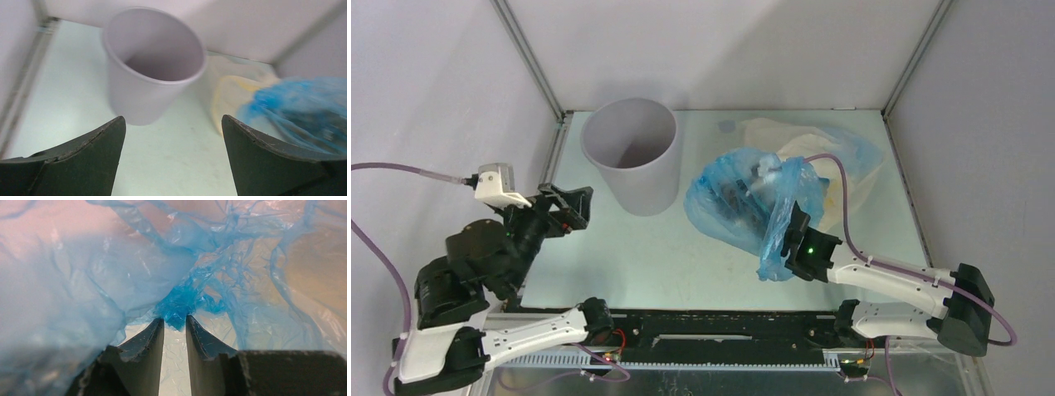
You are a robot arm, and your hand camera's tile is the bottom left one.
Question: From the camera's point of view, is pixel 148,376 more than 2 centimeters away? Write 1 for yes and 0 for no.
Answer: 1

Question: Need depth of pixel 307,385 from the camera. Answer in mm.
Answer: 30 millimeters

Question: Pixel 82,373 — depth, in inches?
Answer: 1.2 inches

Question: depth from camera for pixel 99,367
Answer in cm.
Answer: 3.2 centimeters

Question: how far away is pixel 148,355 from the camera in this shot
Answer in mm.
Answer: 67 millimeters

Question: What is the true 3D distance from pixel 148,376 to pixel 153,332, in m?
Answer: 0.046 meters

